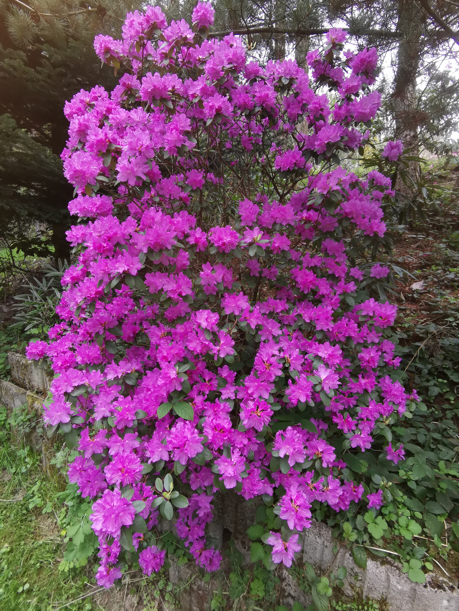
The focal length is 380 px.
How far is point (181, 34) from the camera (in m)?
0.79
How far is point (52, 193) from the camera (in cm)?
145.6
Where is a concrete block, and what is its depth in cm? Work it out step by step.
Location: (26, 373)
Edges: (8, 352), (44, 391)
Size in pixels = sqrt((44 - 8)^2 + (391 - 352)^2) = 53 px
Physical size: about 19.0 cm
Depth = focal length * physical size / size in pixels = 380 * 19.0 / 53 = 136.2 cm
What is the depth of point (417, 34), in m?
1.00
